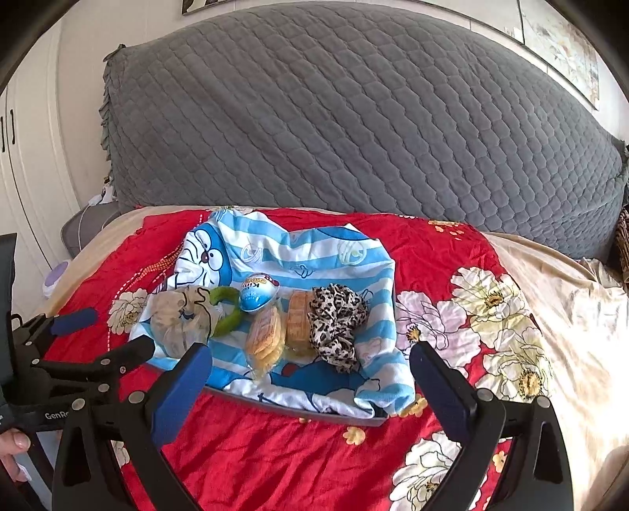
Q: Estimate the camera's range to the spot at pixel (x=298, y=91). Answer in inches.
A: around 16.7 inches
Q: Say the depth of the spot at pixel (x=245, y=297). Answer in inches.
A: around 11.0 inches
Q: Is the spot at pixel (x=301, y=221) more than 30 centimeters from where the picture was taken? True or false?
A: true
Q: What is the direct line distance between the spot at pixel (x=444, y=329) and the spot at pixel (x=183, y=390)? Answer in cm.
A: around 29.8 centimeters
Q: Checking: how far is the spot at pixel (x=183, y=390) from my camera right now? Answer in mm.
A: around 78 millimeters
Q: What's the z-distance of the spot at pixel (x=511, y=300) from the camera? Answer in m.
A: around 0.279 meters
